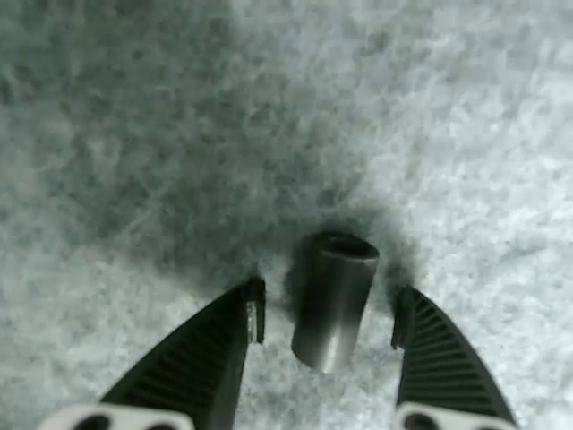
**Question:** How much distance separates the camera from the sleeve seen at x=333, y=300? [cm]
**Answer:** Looks like 10.1 centimetres.

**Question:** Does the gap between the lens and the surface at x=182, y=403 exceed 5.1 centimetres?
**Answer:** yes

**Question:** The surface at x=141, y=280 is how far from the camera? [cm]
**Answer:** 11.6 centimetres, roughly.

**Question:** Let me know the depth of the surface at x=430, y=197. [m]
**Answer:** It's roughly 0.104 metres from the lens.

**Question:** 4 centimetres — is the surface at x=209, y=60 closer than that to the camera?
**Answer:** no

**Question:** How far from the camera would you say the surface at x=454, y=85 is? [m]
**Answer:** Maybe 0.094 metres.

